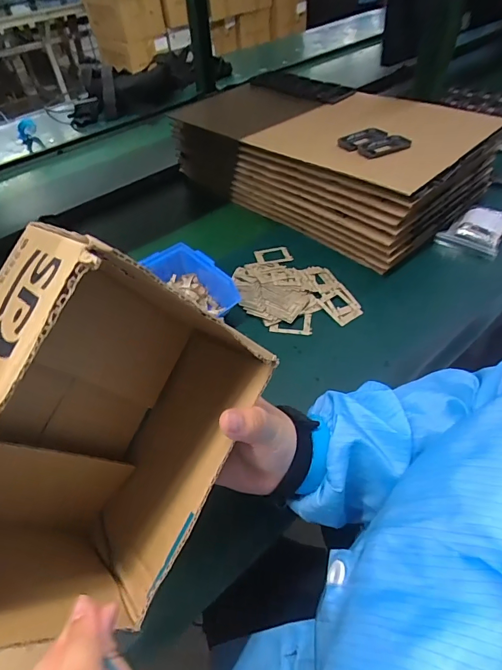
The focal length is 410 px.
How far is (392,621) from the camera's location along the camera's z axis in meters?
0.223

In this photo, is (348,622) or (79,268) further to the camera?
(348,622)

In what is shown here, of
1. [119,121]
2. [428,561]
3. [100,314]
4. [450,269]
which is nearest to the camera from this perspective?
[428,561]

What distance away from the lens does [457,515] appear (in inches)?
9.32

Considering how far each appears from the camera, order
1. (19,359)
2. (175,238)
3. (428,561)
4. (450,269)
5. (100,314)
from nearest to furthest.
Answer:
(19,359) → (428,561) → (100,314) → (450,269) → (175,238)

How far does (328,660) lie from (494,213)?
2.092 ft

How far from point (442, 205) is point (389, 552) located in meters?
0.516

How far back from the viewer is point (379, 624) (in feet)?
0.740

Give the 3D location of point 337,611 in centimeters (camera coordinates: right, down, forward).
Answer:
(5.6, 17.8, 26.4)

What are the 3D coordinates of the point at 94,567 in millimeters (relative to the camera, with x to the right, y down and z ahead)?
(-109, 162, 286)

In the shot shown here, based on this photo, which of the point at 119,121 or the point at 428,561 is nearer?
the point at 428,561

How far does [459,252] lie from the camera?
614 mm

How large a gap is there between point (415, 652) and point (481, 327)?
1.423ft

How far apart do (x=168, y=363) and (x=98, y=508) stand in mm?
127

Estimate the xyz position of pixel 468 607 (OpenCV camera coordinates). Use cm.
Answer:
(10.8, 13.6, 20.4)

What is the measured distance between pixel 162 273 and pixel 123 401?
31.4 cm

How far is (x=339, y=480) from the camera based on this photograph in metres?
0.310

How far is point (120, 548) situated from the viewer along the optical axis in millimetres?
295

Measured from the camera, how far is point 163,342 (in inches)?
12.37

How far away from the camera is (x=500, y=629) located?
190mm

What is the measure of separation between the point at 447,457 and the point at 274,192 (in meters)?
0.527

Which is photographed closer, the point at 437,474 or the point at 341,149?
the point at 437,474

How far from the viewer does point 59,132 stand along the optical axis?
4.110 ft
